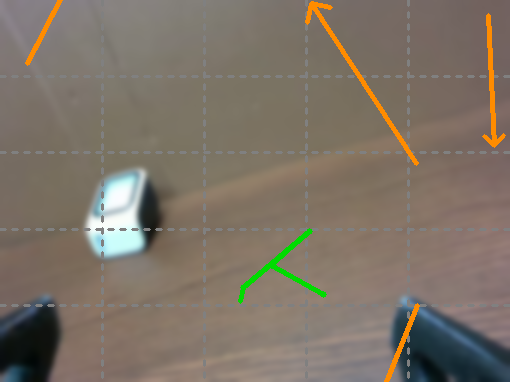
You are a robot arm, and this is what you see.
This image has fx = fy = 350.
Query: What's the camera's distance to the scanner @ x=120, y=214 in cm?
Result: ~50.9 centimeters
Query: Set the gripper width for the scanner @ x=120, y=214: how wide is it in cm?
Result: ~11.5 centimeters
